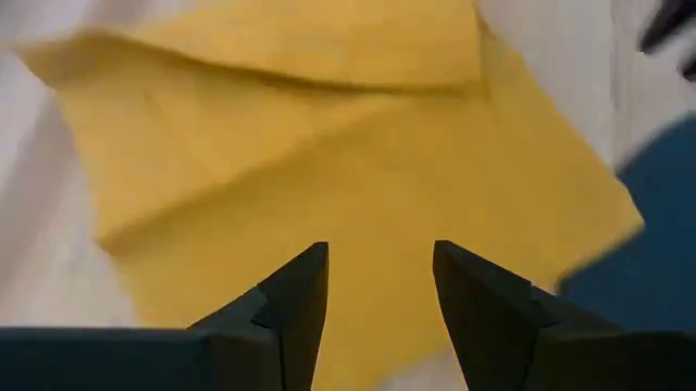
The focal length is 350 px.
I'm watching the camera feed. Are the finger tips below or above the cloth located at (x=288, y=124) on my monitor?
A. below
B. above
A
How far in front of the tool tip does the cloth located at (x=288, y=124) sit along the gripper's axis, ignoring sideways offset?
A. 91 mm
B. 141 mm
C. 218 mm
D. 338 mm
A
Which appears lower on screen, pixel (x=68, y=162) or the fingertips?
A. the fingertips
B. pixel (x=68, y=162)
A
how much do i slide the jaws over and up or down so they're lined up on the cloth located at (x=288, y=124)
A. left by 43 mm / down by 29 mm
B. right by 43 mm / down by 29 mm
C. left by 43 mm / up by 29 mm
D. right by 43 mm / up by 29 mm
C
